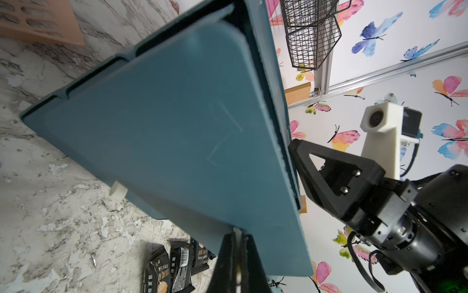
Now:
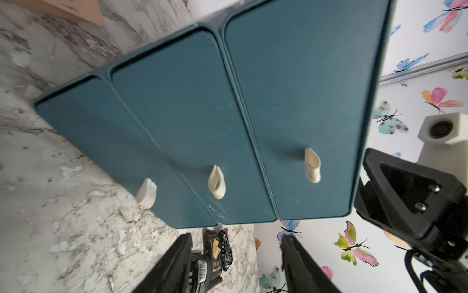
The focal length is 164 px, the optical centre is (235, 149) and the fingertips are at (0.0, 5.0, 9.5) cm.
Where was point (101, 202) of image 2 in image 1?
[85, 193]
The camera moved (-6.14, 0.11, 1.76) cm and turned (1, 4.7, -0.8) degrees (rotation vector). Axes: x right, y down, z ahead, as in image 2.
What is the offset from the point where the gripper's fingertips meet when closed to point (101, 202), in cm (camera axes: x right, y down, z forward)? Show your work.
Match in image 1: (85, 193)
Lens distortion: small
Without the rotation = (85, 193) rotated by (-1, -4.7, 0.8) degrees = (57, 198)
Shift in x = 57 - 101 = -44 px
Pixels from centre = 57 - 235 = -178 px
Depth = (focal length × move right - pixels from centre × move ahead) / shift = (164 × (-6.14) - (-178) × 1.76) / (-44) = (-1006.96 - (-313.28)) / (-44) = -693.68 / (-44) = 15.8 cm
Right of the camera ≈ -13.0 cm
Down from the camera ≈ 4.7 cm
Offset = (right, down, depth) - fingertips = (-13.0, 4.7, 15.8) - (0.0, 5.0, 9.5) = (-13.0, -0.3, 6.3) cm
Between the fingers? no
